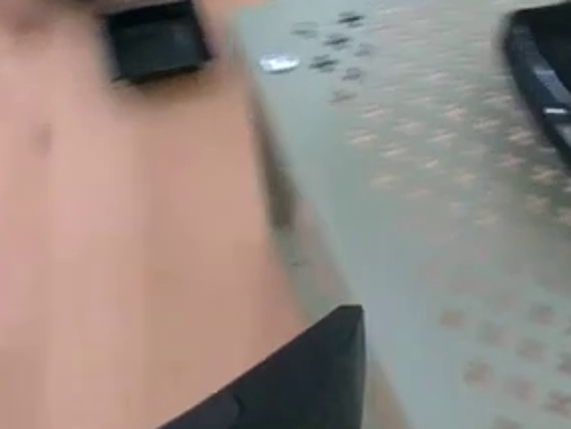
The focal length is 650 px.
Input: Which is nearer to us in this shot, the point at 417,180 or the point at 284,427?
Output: The point at 284,427.
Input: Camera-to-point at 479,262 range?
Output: 176 mm.
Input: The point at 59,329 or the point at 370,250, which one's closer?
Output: The point at 370,250.
